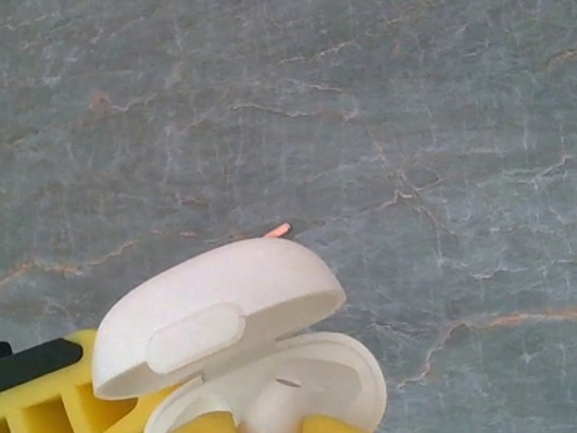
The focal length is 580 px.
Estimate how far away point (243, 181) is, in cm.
44.4
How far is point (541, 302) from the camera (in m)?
0.360
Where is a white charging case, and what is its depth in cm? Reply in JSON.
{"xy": [212, 326], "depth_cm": 8.9}
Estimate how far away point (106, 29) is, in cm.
50.8
